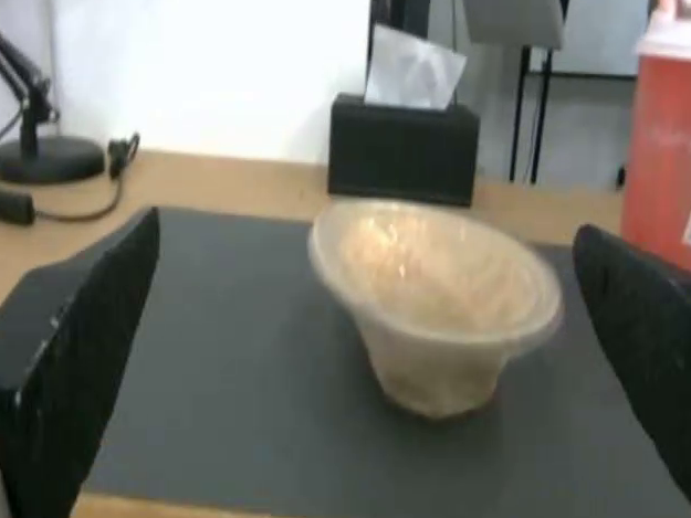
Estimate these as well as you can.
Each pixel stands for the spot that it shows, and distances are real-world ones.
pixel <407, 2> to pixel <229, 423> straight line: 79.6 cm
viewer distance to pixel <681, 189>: 40.1 cm
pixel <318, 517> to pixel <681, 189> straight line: 32.0 cm
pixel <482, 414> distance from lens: 35.4 cm
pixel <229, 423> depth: 31.9 cm
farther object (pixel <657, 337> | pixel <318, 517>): Pixel <318, 517>
